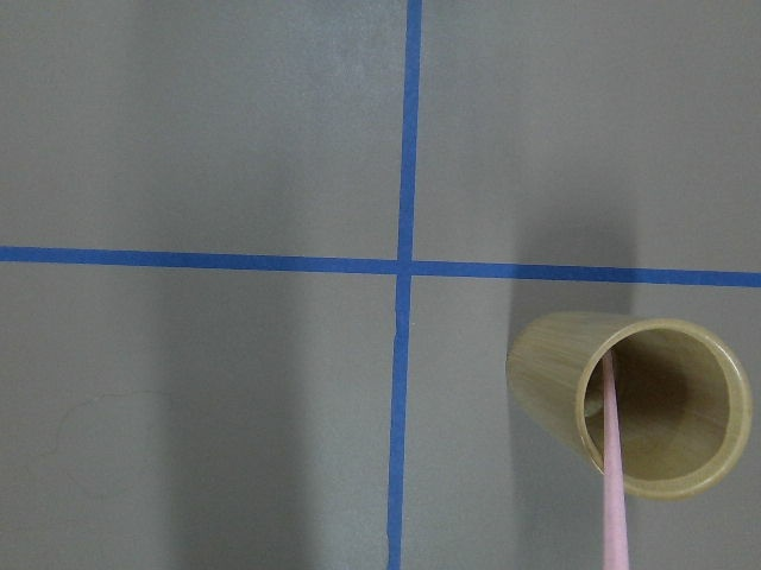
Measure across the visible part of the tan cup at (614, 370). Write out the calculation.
Actual size ≈ 13.2 cm
Edges: (544, 317), (735, 461)
Size in pixels = √((735 − 544)² + (461 − 317)²) = 239 px
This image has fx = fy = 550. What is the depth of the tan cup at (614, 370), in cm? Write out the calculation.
Distance = focal length × actual size ÷ size in pixels = 550 × 13.2 ÷ 239 = 30.4 cm
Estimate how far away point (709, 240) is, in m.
0.378
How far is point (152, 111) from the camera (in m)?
0.369
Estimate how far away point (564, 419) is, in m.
0.263
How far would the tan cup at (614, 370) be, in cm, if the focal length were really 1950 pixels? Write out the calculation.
Distance = focal length × actual size ÷ size in pixels = 1950 × 13.2 ÷ 239 = 107.7 cm
